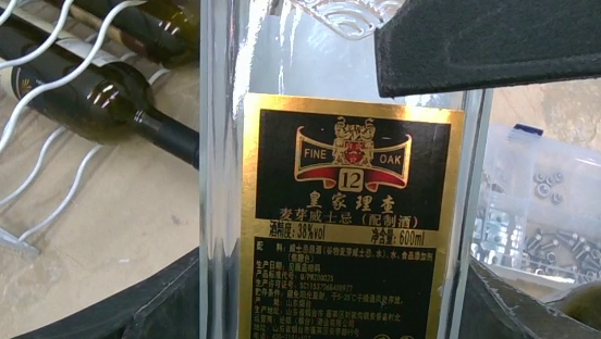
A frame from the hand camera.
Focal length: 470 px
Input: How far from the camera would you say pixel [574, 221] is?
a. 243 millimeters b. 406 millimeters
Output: b
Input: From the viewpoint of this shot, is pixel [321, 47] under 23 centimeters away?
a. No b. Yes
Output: b
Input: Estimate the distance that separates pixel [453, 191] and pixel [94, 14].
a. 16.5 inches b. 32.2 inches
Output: a
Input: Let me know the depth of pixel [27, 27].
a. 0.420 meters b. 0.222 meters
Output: a
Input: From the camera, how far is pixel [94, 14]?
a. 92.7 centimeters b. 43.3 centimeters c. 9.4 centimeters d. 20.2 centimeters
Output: b
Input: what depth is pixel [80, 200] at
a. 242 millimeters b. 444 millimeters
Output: b
